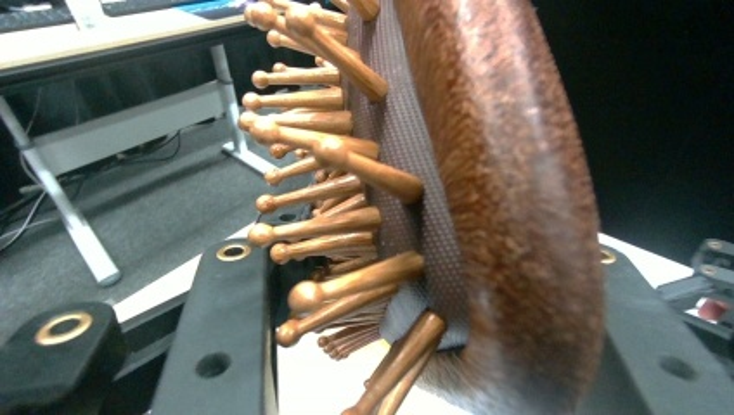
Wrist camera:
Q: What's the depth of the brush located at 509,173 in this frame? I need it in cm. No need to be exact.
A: 5 cm
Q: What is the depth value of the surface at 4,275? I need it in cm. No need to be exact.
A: 132 cm
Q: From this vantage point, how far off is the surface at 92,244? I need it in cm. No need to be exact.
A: 136 cm
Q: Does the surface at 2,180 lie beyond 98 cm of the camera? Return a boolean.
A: true
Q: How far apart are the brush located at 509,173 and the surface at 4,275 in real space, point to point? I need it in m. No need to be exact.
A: 1.84 m
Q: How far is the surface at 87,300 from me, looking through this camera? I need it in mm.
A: 1235 mm
